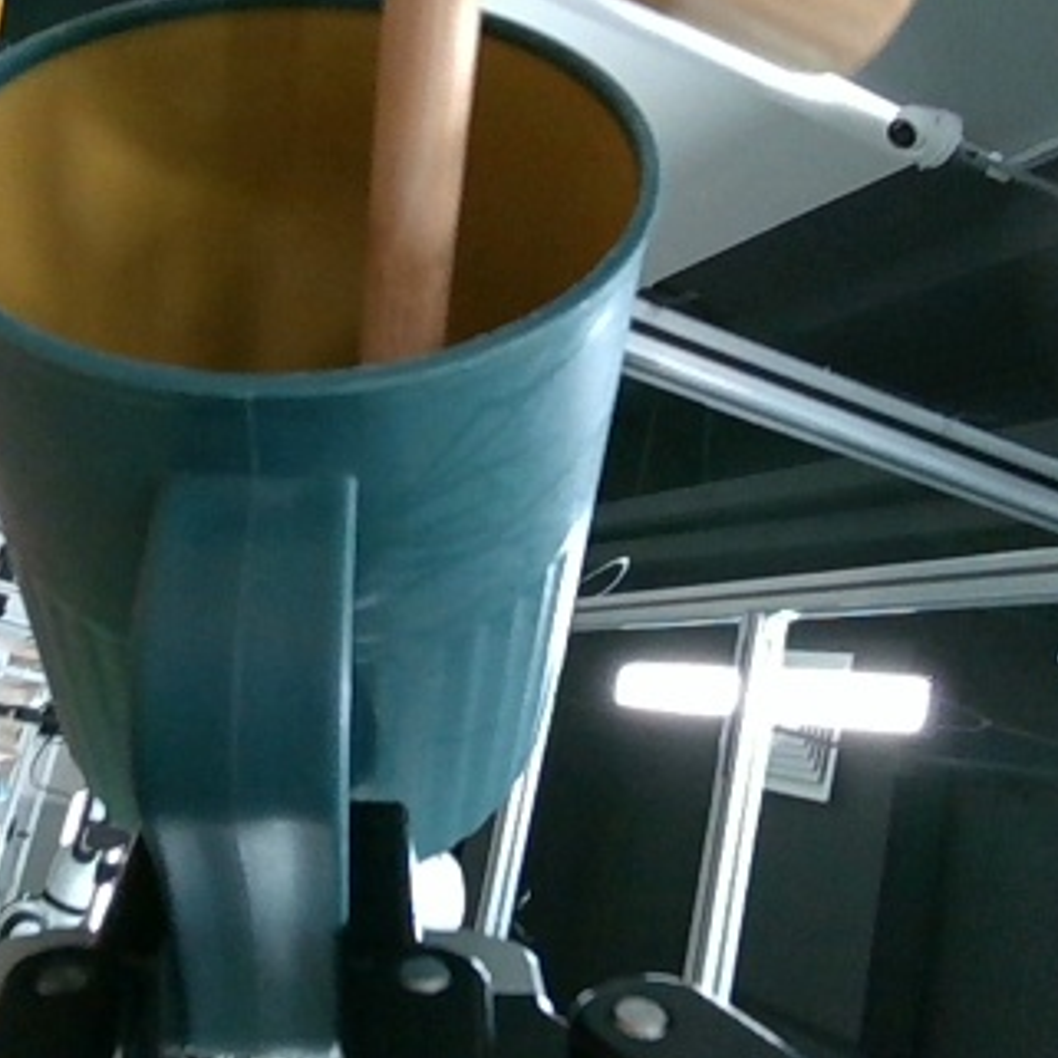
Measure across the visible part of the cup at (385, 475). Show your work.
Real size: about 6.1 cm
Edges: (23, 590), (611, 404)
Apparent size = sqrt((611 - 23)^2 + (590 - 404)^2) = 617 px
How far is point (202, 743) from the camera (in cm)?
9.6
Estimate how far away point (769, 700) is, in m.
1.471
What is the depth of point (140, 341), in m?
0.158
